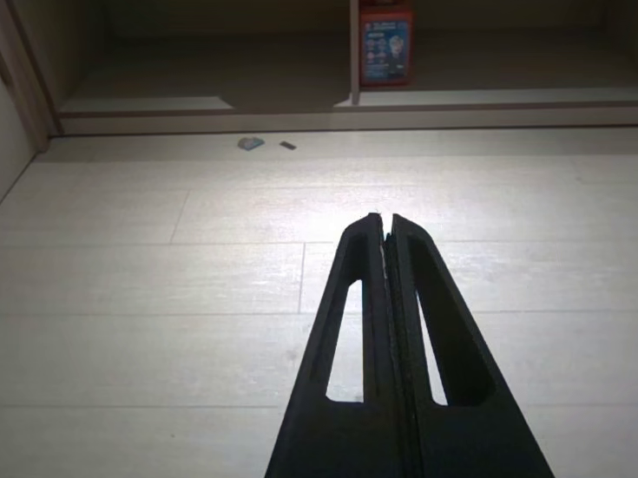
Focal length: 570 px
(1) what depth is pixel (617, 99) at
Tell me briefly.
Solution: The depth is 143 cm.
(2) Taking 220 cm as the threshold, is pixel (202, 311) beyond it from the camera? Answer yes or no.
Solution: No
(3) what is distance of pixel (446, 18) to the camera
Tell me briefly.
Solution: 180 cm from the camera.
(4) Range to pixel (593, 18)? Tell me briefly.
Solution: Roughly 177 cm.
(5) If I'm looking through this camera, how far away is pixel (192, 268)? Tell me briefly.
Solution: 115 cm.
